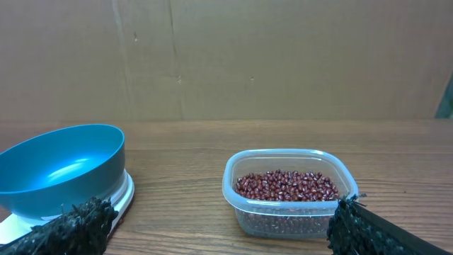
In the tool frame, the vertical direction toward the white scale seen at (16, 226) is down.
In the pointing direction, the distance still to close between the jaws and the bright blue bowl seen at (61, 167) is 23.6 cm.
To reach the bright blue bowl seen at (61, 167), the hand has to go left.
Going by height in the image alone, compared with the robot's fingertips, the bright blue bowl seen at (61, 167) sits higher.
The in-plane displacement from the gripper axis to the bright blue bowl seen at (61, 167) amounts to 26.6 cm to the left and 14.4 cm down.
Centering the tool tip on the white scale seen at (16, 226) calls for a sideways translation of 27.6 cm to the left.
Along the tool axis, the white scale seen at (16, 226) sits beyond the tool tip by 14.6 cm.
